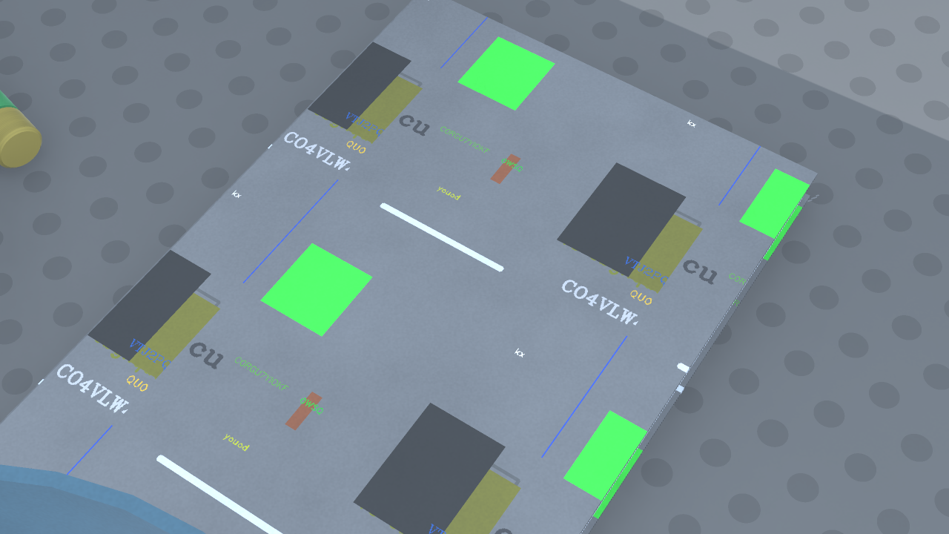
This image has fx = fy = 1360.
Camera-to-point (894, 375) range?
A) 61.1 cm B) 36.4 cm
B

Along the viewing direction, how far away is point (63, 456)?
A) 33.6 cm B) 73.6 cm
A

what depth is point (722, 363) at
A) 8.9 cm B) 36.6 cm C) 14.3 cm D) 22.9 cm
B

